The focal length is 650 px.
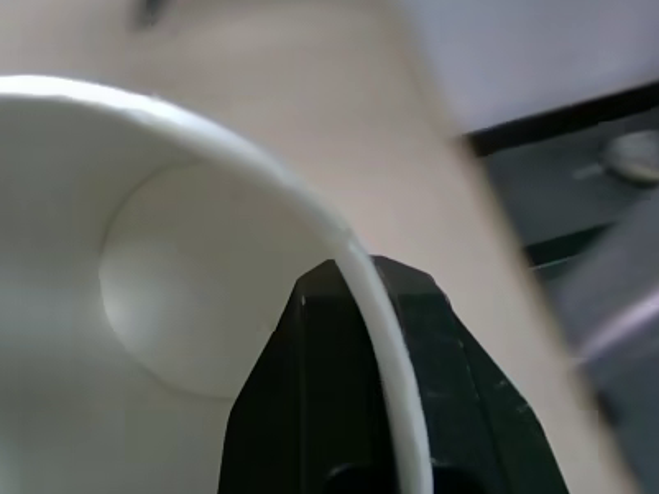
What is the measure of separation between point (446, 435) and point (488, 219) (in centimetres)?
33.9

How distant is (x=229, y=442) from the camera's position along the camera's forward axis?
62 millimetres

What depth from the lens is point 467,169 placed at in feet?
1.346

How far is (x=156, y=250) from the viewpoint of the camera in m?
0.124

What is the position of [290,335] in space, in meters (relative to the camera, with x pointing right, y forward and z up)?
(-0.004, 0.068, -0.009)

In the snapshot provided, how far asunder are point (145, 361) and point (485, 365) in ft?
0.278

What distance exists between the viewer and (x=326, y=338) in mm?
66

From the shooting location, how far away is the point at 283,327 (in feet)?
0.229

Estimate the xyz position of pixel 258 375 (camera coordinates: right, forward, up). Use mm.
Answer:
(-7, 66, -13)

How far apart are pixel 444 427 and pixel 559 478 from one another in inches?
0.46

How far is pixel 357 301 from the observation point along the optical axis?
0.068 metres

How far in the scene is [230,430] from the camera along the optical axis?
0.063 m

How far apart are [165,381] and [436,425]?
83mm

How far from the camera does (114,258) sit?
0.127 m

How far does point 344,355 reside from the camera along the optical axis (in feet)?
0.213

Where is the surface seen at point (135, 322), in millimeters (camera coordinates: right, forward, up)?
(-40, 131, -15)
